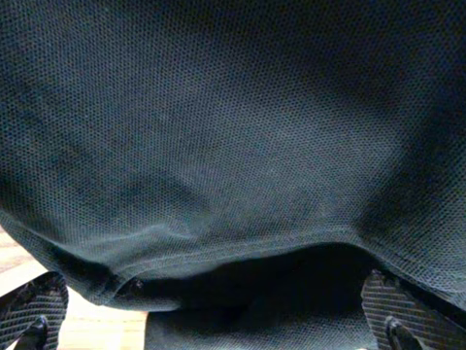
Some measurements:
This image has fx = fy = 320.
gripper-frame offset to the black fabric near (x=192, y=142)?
left by 6mm, then up by 40mm, then forward by 18mm
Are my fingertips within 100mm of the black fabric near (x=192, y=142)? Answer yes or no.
yes
